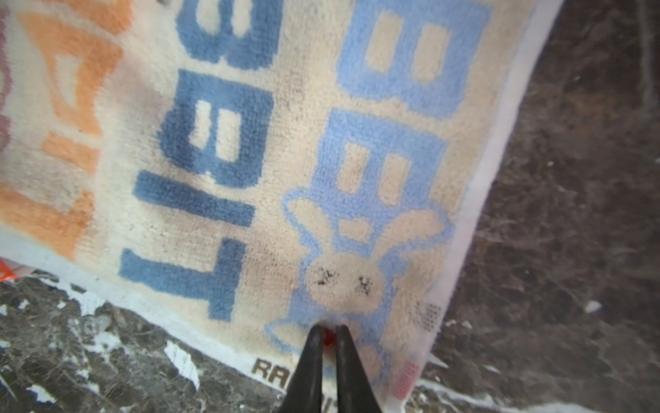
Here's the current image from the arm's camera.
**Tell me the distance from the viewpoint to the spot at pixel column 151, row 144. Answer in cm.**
8.1

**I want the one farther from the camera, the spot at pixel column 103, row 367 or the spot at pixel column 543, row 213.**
spot at pixel column 103, row 367

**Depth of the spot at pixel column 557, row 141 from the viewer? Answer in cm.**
7.8

